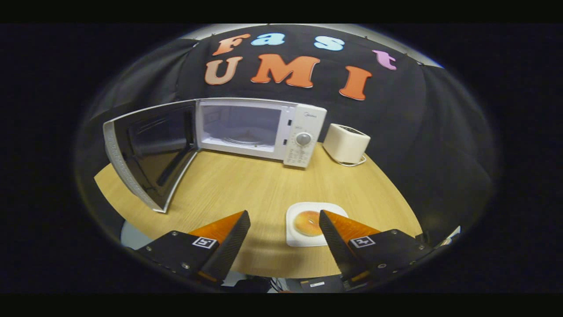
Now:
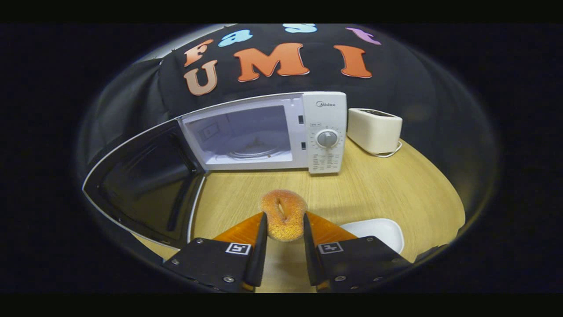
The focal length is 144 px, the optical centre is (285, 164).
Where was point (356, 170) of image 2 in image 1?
[320, 170]
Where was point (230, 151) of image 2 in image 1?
[225, 136]
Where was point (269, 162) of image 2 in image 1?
[254, 150]
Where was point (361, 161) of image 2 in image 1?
[326, 165]
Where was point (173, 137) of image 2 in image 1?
[188, 114]
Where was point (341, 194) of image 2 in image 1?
[303, 183]
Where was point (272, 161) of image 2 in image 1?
[257, 150]
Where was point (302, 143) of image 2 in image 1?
[285, 140]
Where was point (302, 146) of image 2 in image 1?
[284, 142]
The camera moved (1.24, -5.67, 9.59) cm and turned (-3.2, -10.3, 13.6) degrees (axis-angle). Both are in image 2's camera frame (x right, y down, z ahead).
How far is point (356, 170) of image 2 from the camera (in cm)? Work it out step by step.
Match in image 1: (320, 170)
Lens distortion: too large to triangulate
Estimated depth ≈ 35.5 cm
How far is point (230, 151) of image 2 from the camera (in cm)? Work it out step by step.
Match in image 1: (225, 136)
Lens distortion: too large to triangulate
Estimated depth ≈ 45.7 cm
